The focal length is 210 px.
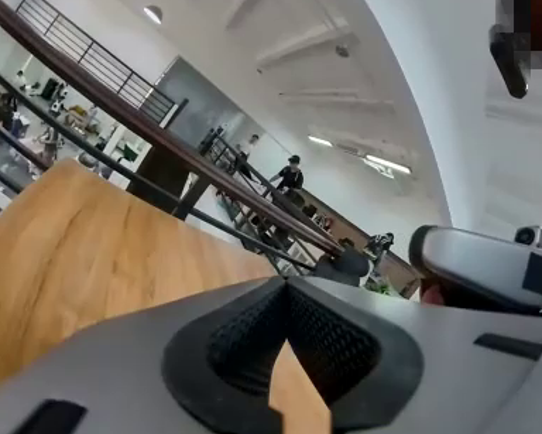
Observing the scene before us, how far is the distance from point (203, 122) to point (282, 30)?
3456 mm

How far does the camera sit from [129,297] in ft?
1.345

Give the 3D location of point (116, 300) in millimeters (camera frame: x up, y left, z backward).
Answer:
(-177, 307, -380)

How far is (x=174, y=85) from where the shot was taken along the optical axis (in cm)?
488.6

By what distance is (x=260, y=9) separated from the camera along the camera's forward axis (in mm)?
3029

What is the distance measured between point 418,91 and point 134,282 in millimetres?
1766

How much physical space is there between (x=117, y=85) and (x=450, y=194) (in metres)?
6.953

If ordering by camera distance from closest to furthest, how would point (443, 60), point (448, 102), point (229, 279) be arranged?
point (229, 279)
point (443, 60)
point (448, 102)

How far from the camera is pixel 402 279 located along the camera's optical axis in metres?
4.200

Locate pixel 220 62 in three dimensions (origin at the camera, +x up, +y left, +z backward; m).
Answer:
(4.216, 1.497, -4.904)

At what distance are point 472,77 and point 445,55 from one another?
0.687m

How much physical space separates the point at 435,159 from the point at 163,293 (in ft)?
6.878

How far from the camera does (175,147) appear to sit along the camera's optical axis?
2.668ft

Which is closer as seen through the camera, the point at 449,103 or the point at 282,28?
the point at 449,103

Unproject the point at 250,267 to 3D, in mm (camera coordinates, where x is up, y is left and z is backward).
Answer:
(-226, 91, -956)

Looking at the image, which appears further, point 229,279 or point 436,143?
point 436,143

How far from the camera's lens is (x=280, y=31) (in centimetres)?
341.7

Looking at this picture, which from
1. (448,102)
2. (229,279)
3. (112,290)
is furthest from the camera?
(448,102)

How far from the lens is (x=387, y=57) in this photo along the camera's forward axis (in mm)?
929

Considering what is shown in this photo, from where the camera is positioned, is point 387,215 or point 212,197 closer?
point 212,197

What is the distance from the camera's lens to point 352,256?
1.430 m

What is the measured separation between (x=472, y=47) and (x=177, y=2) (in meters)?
6.366

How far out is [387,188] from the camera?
16.637 ft
